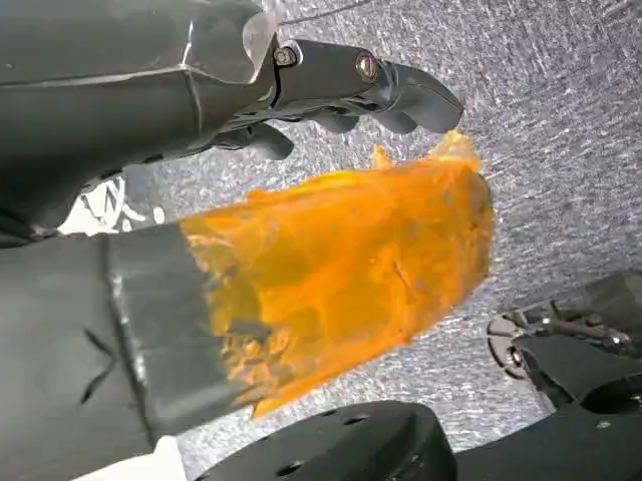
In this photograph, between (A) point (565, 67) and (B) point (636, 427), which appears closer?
(B) point (636, 427)

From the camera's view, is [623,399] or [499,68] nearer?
[623,399]

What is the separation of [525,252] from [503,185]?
8.2cm

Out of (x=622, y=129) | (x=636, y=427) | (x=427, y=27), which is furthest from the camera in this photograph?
(x=427, y=27)

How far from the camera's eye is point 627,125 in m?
0.421

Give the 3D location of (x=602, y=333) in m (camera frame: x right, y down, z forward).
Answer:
(0.284, 0.094, 0.425)

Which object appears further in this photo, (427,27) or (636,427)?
(427,27)

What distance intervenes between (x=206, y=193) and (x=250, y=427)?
477mm

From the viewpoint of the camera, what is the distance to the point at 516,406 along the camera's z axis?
52.5 cm

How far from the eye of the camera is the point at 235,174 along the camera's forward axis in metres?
0.814

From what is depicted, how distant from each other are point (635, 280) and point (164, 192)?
864mm

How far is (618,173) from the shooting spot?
0.429 metres

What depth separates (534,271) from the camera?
492 mm

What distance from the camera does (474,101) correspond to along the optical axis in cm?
51.8

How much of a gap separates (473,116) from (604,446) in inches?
17.51

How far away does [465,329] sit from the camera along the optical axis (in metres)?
0.556

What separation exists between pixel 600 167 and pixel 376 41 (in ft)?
1.091

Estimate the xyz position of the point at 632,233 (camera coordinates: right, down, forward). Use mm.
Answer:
(315, -7, 426)

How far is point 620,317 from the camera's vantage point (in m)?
0.421

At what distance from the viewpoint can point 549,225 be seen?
477mm

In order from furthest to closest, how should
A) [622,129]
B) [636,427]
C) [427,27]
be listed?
1. [427,27]
2. [622,129]
3. [636,427]

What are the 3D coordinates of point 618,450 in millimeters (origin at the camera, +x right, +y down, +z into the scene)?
(99, 70, 140)

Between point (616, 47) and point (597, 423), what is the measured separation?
41.2 centimetres
